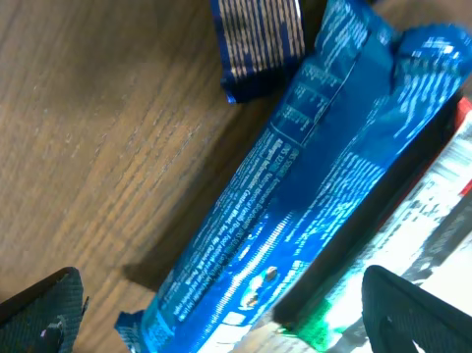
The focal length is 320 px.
Q: Would the gripper still be short of the blue bar at (318, 196) after advancing 4.8 cm in the direction it points?
(A) Yes
(B) No
A: B
Q: If the end effector should aim straight at the blue bar at (318, 196), what in-plane move is needed?
(A) left by 3.6 cm / up by 1.8 cm
(B) right by 3.6 cm / up by 1.8 cm
A: B
